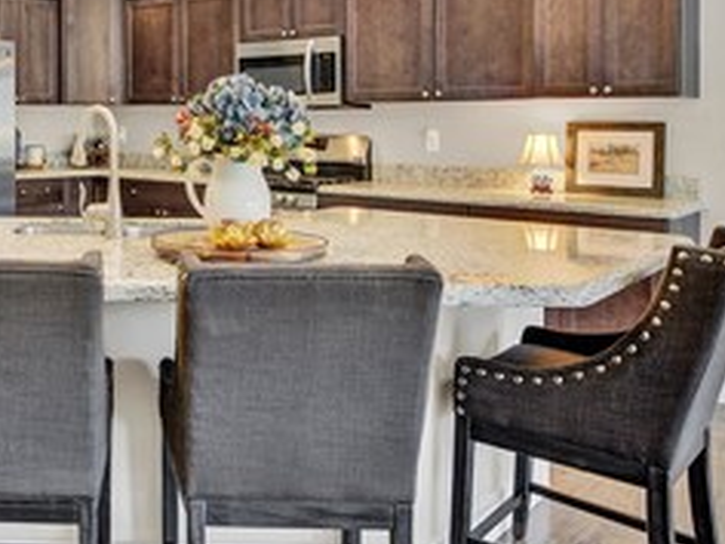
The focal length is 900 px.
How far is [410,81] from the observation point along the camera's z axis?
5255mm

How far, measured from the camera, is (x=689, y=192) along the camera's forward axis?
15.8ft

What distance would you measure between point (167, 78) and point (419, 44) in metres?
1.87

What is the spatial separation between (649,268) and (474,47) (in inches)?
109

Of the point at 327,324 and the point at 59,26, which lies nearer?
the point at 327,324

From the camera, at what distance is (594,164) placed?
4968 millimetres

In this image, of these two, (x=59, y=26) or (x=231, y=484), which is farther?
(x=59, y=26)

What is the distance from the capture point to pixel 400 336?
72.3 inches

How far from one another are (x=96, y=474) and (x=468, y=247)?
1298 mm

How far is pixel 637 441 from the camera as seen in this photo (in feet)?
7.56

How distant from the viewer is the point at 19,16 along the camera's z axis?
575 cm

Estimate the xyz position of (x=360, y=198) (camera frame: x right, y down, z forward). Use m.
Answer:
(-0.03, -0.43, 5.28)

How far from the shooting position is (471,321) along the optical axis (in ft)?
8.83

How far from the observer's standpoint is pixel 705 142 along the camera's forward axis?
4772 millimetres

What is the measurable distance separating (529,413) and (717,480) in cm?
171

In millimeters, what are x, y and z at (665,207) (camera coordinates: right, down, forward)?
(1304, -327, 4595)

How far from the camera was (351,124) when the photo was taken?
5753 mm

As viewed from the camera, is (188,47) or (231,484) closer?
(231,484)

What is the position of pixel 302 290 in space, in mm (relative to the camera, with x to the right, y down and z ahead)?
(-121, 32, 1760)

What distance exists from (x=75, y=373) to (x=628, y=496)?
2398 millimetres

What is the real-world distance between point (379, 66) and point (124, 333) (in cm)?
337
